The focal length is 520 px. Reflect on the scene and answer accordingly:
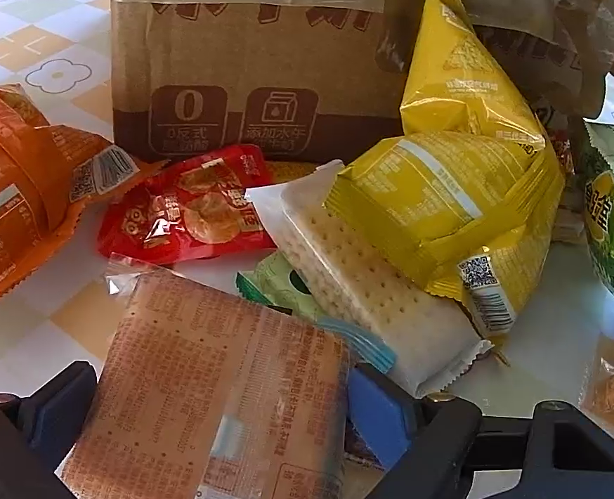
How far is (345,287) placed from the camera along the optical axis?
0.19 m

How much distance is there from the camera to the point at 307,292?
0.20 meters

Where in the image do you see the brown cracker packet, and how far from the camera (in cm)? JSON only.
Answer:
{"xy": [225, 398], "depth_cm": 13.5}

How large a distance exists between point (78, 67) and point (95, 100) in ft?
0.14

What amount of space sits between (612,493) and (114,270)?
197 mm

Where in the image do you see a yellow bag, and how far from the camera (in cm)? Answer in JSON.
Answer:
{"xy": [456, 173], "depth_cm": 17.2}

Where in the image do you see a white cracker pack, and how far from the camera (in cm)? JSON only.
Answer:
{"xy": [365, 279], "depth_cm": 19.3}

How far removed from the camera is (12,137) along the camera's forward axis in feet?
0.57

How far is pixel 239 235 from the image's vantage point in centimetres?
22.3

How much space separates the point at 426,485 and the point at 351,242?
0.432ft

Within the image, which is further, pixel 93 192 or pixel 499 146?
pixel 93 192

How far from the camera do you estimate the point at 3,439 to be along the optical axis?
0.07 m

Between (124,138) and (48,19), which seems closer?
(124,138)

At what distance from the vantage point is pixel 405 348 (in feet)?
0.61

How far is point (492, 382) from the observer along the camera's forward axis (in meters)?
0.22

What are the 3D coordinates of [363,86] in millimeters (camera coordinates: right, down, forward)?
(29, -77, 243)

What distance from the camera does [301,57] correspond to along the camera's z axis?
0.730 feet

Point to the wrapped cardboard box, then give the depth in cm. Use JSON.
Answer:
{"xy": [249, 97], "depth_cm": 23.3}

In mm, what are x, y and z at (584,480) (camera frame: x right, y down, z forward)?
(45, 35, 68)

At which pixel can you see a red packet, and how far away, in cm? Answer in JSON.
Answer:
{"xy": [193, 212], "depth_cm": 22.3}

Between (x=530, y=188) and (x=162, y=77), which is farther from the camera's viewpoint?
(x=162, y=77)

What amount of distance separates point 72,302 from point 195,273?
5.4 centimetres
